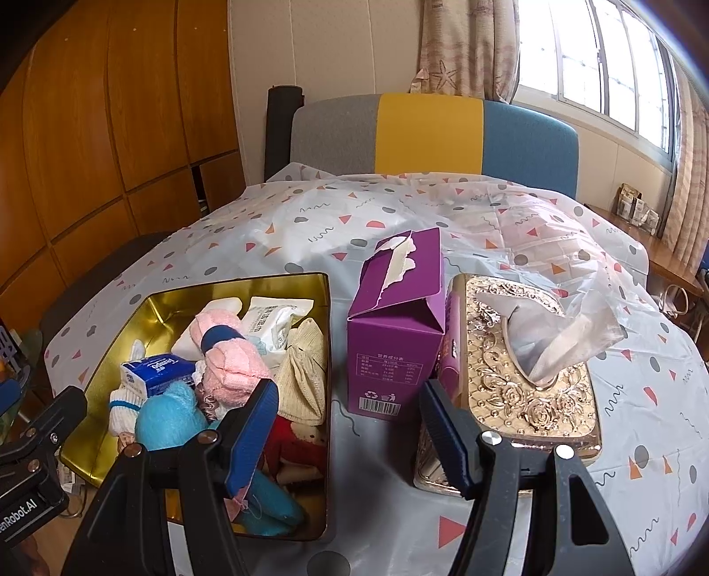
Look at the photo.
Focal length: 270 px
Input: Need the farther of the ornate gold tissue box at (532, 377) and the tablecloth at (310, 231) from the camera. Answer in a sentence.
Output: The tablecloth, it's more distant.
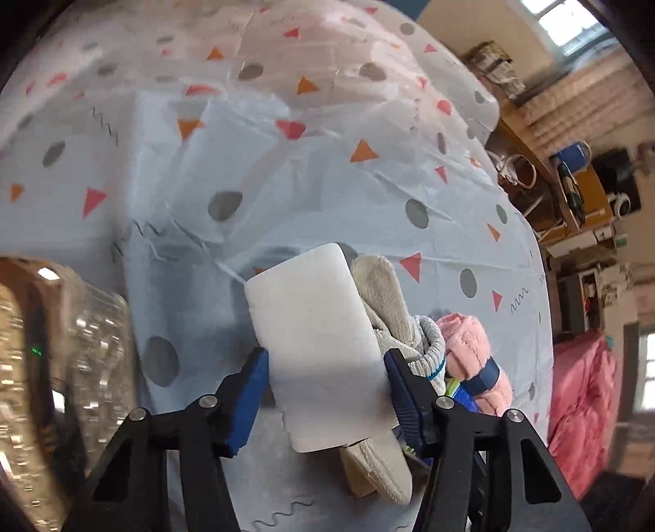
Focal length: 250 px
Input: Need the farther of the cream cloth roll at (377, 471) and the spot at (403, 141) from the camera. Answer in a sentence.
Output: The spot at (403, 141), it's more distant.
